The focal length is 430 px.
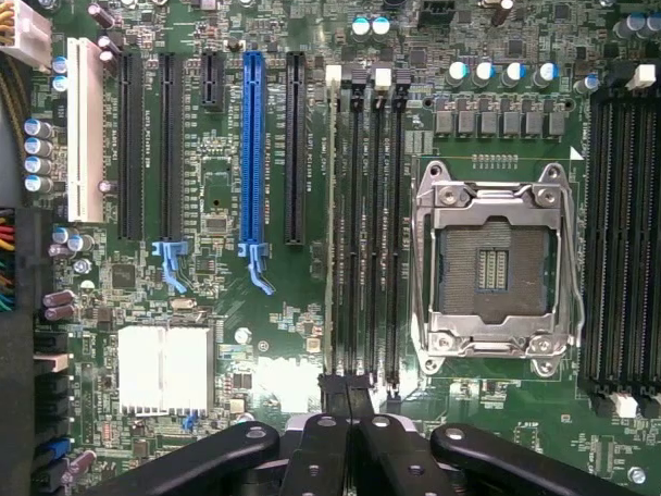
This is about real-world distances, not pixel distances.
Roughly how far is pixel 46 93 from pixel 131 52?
1.97 inches

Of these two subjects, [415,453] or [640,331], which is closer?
[415,453]

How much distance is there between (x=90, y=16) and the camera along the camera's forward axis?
212 mm

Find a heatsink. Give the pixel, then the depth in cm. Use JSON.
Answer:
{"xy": [163, 366], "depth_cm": 20.3}

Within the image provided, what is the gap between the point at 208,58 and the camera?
0.202 metres

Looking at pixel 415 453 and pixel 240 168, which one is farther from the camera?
pixel 240 168

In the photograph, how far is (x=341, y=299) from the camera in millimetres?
210

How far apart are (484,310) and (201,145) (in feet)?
0.525

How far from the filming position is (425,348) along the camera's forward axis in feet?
0.676

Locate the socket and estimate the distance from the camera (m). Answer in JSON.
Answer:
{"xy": [493, 269], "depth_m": 0.205}

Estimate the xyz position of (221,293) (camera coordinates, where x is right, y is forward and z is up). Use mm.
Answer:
(-55, 213, -23)

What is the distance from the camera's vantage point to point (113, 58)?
20.4 centimetres

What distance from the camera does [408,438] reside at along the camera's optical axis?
9.9 centimetres

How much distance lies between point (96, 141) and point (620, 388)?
274mm

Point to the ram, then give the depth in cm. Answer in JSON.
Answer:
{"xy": [331, 228], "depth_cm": 20.6}

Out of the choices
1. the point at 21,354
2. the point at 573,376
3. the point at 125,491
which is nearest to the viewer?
the point at 125,491

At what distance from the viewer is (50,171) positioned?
0.700 ft

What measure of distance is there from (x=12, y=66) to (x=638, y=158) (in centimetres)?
30.0

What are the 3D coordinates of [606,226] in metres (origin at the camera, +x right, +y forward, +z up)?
(0.132, 0.205, 0.010)

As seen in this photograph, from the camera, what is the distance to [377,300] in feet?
0.684
